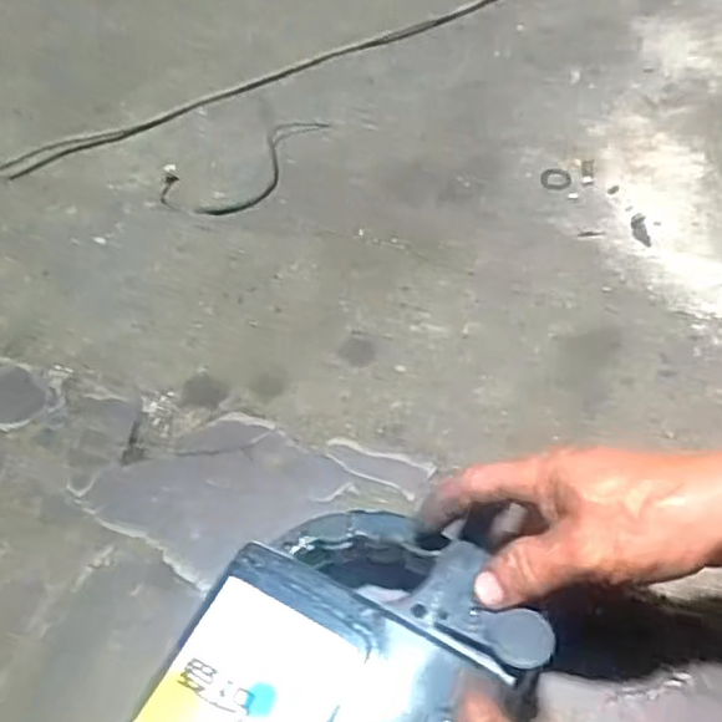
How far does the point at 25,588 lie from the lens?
1.634 ft

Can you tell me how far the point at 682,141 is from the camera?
76.5 cm

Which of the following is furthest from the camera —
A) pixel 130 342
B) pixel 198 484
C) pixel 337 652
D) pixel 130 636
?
pixel 130 342

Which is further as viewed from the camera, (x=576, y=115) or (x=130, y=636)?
(x=576, y=115)

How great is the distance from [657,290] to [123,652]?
0.50 metres

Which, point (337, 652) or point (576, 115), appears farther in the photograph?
point (576, 115)

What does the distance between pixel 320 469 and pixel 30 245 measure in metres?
0.40

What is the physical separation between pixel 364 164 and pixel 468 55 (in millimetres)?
218

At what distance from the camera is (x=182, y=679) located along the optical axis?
0.36 meters

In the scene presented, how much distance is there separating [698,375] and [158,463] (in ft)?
1.32

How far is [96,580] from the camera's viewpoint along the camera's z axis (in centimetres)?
49.5

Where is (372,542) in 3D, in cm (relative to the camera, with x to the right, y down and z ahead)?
(0.7, 10.1, 42.5)

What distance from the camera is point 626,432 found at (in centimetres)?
54.6

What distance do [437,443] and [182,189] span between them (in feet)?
1.33

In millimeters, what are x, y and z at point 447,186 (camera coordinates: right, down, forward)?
(86, -174, 761)

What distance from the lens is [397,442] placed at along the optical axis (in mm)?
537

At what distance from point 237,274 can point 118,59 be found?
0.48 metres

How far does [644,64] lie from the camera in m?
0.84

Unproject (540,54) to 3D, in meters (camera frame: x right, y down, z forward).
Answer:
(0.211, -0.359, 0.895)

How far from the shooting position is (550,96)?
0.82 m

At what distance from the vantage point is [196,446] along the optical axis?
0.55 metres

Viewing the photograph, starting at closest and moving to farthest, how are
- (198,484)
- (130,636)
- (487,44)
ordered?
(130,636) → (198,484) → (487,44)

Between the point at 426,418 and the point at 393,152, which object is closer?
the point at 426,418
